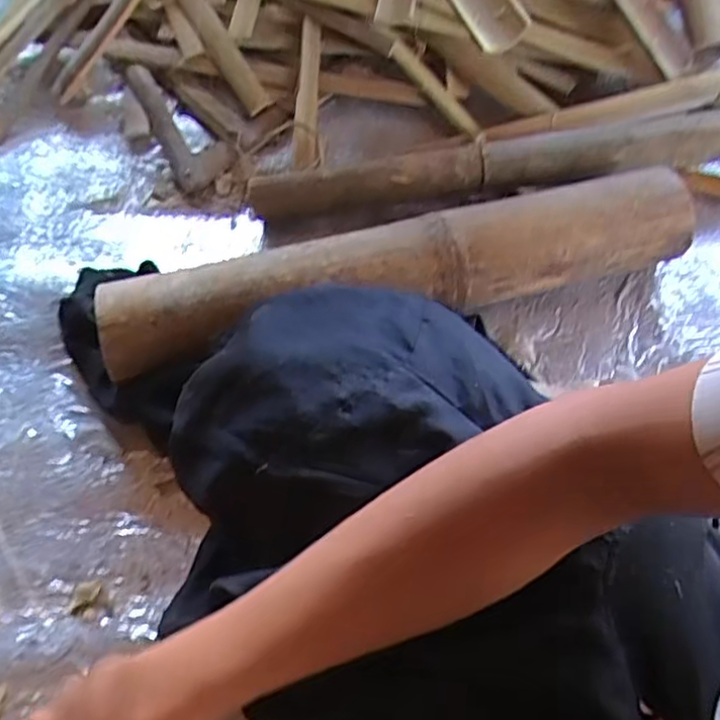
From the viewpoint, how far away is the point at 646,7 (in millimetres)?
739

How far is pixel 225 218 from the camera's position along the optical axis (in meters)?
0.717

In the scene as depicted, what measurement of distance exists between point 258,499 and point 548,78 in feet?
1.925

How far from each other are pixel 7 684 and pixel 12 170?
524mm

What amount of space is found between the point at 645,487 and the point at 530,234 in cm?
31.9

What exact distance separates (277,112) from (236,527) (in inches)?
19.66

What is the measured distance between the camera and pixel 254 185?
675 millimetres

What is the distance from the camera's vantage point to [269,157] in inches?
29.86

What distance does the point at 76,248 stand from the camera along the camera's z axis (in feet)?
2.319

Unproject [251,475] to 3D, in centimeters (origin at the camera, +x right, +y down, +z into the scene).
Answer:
(-6.7, 7.1, 42.3)

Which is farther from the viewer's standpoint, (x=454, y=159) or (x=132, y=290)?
(x=454, y=159)

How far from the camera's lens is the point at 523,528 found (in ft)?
1.087

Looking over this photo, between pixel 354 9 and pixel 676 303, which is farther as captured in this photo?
pixel 354 9

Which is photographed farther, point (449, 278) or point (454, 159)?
point (454, 159)

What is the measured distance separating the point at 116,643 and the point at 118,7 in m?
0.659

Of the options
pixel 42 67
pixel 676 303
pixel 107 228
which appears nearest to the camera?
pixel 676 303

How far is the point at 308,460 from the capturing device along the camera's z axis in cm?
41.3

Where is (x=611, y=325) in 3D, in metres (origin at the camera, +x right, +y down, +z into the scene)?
(0.235, -0.033, 0.641)

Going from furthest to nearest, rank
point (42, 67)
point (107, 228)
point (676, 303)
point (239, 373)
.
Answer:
point (42, 67), point (107, 228), point (676, 303), point (239, 373)

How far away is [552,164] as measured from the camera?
2.218ft

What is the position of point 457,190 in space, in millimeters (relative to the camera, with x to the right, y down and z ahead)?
(97, -169, 684)

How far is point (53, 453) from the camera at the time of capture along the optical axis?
59.8 cm

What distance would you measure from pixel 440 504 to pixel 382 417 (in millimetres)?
85
